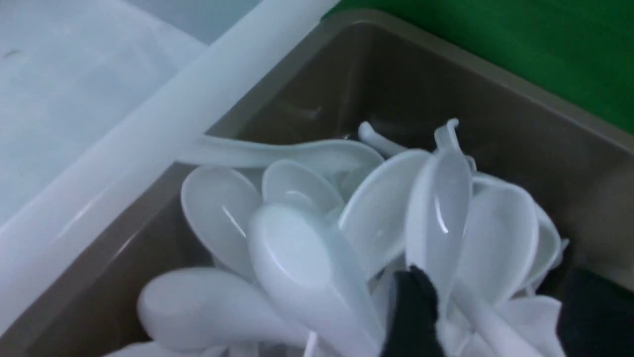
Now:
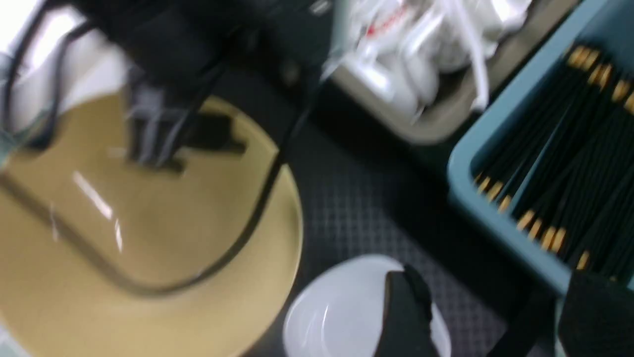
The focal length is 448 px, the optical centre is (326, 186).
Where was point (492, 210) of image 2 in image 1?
out of view
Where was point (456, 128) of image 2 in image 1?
out of view
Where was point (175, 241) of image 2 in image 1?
out of view
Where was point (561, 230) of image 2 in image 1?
out of view
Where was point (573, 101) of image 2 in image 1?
out of view
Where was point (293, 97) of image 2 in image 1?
out of view
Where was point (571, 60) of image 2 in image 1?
out of view
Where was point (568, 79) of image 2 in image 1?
out of view
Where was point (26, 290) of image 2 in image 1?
out of view
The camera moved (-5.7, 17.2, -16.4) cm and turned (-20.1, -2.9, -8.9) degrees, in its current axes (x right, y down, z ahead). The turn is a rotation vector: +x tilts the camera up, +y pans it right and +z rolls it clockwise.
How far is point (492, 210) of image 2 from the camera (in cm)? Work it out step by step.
Same point in image 1: out of view, so can't triangulate
Estimated depth: about 32.1 cm
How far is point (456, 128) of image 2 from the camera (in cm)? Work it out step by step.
Same point in image 1: out of view, so can't triangulate
Estimated depth: about 35.2 cm
